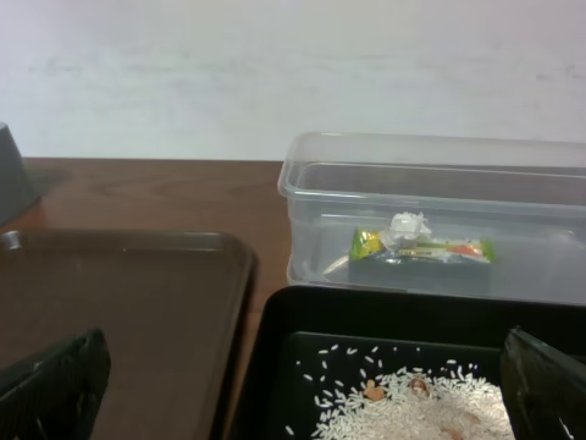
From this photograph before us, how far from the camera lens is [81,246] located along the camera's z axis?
428 mm

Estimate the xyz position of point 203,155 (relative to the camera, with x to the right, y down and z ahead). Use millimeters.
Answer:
(-142, -102, 632)

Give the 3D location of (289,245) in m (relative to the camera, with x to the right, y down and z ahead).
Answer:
(-0.003, 0.027, 0.426)

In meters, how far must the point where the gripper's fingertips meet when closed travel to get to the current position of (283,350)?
0.222

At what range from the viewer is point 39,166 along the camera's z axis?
2.035 ft

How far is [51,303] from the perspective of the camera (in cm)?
35.4

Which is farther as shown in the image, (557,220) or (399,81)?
(399,81)

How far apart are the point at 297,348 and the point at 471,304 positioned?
0.440 feet

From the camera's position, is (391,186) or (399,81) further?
(399,81)

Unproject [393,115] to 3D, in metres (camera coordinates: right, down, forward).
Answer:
(0.147, -0.152, 0.574)

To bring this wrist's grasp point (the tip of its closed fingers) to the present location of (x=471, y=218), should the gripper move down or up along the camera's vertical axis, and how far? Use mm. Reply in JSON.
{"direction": "up", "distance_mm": 36}

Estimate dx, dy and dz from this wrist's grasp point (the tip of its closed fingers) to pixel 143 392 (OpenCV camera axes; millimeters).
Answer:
(-105, 86, 182)

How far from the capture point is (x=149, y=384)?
0.926ft

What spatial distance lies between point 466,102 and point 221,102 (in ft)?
1.159

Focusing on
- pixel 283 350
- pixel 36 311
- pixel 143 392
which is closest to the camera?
pixel 143 392

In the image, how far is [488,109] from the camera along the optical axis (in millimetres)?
557

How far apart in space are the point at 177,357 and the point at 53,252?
0.709 ft

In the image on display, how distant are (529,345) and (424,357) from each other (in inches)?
9.00

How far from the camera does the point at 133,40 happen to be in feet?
1.816

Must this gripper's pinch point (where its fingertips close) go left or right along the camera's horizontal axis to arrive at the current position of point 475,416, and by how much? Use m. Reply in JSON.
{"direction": "right", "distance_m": 0.116}

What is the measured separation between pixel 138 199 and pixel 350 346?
1.160 ft

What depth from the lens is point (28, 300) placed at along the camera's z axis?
35.8 centimetres

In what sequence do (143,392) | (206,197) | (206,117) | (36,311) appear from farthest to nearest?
(206,117) → (206,197) → (36,311) → (143,392)

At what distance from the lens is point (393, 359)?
0.294 metres

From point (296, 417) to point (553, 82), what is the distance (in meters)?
0.548

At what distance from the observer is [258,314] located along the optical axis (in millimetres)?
339
